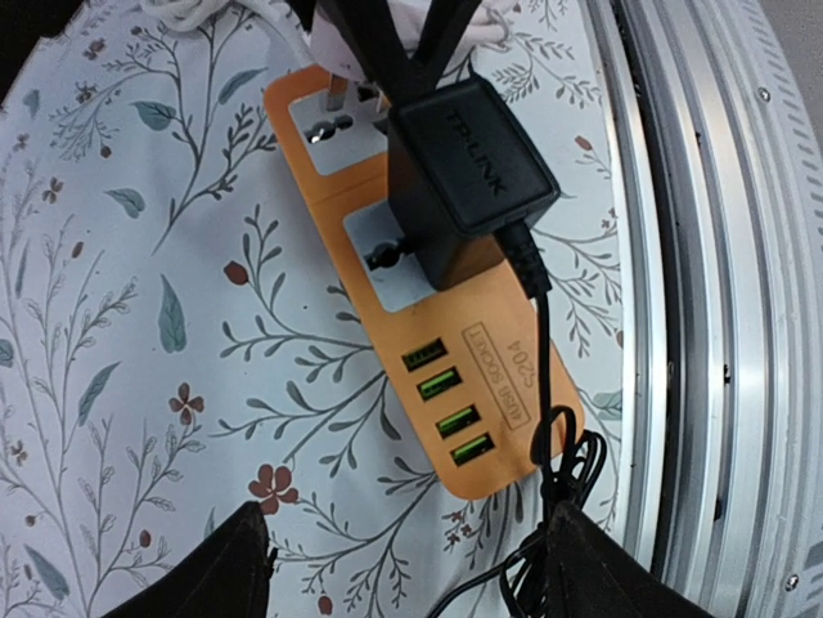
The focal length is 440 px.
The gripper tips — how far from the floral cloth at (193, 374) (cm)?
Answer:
10.5
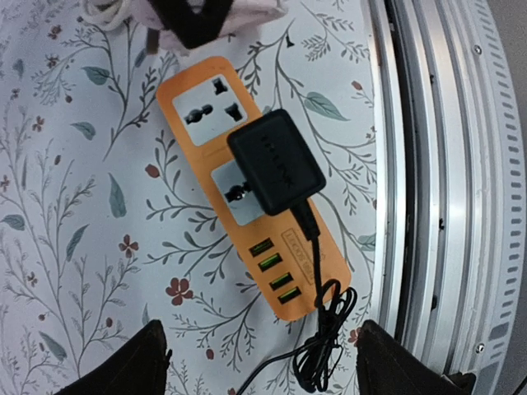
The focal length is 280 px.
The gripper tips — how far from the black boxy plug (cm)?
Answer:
6.6
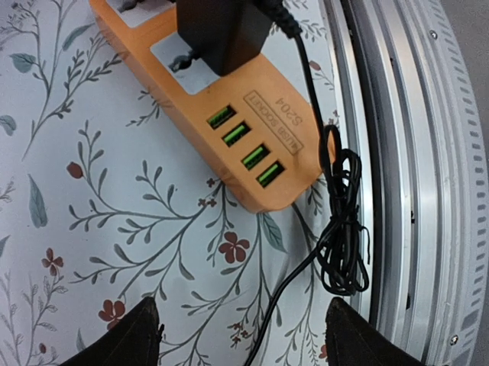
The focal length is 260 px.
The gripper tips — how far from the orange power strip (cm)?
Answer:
7.6
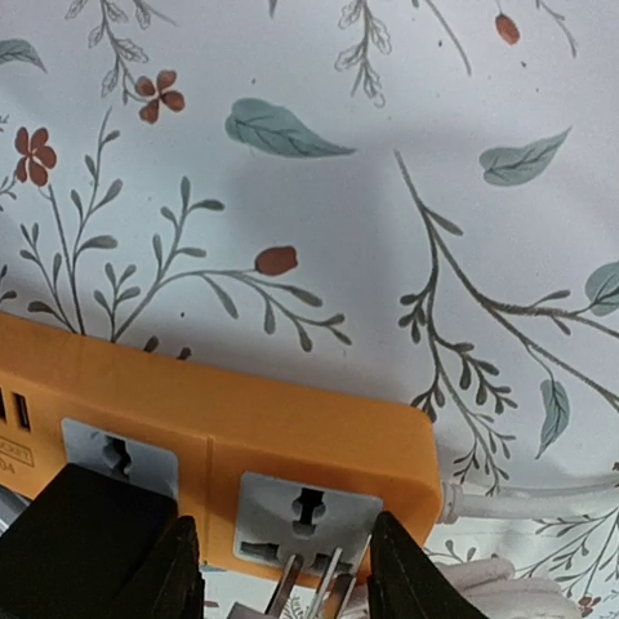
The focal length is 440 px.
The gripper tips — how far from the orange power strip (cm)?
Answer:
8.2
